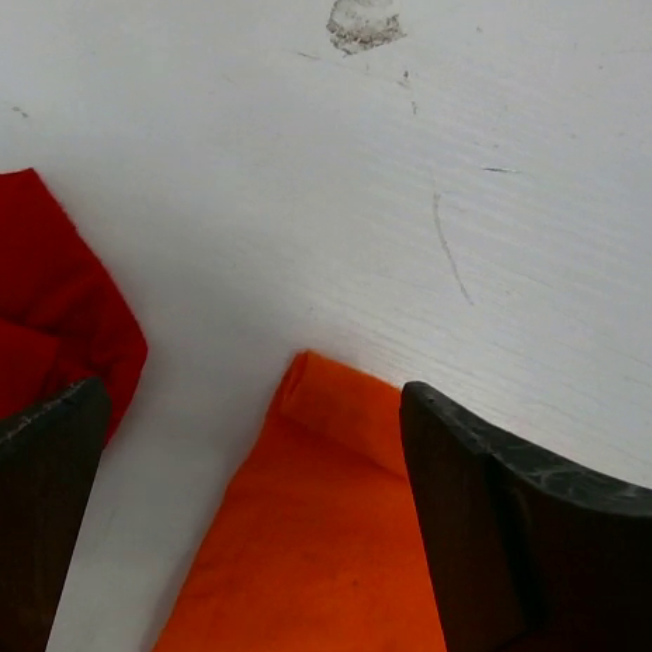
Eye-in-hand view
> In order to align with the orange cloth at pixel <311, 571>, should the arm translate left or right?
right
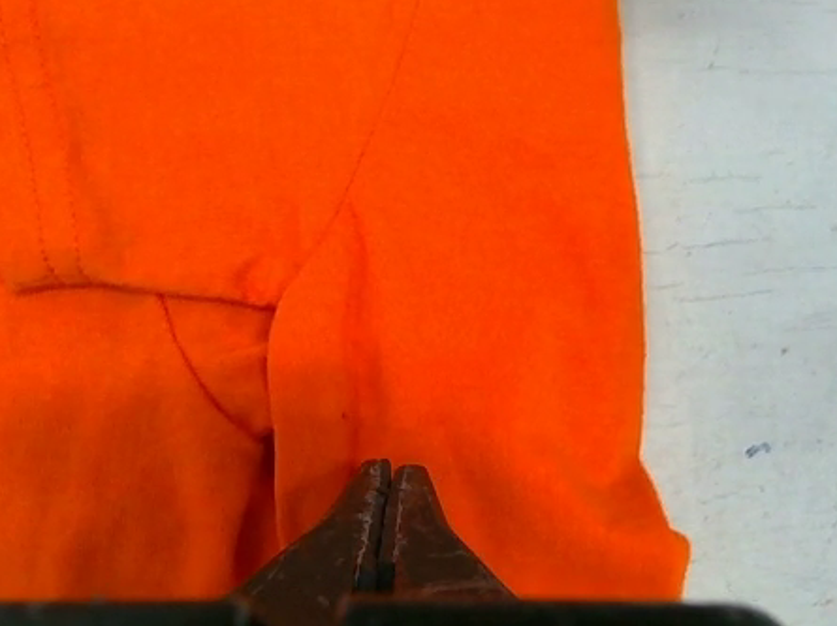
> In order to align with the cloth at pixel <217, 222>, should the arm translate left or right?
left
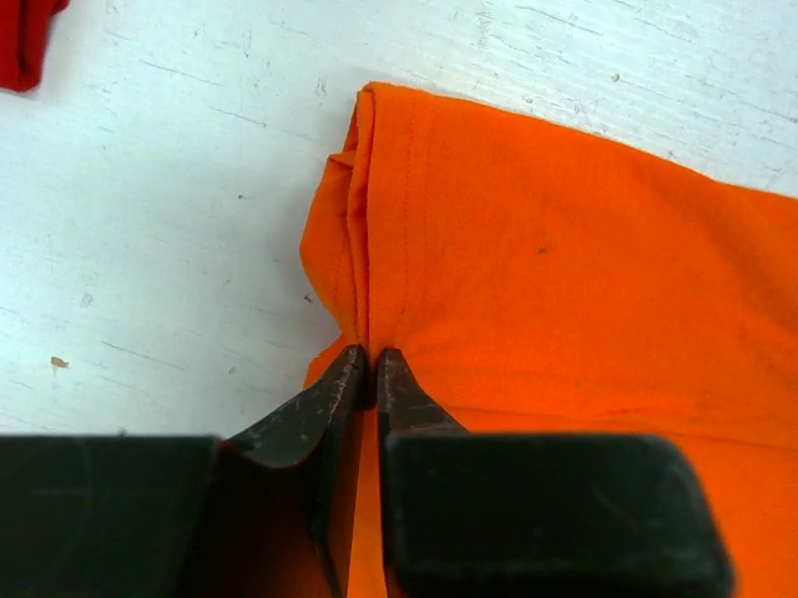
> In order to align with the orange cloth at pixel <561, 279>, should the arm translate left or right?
right
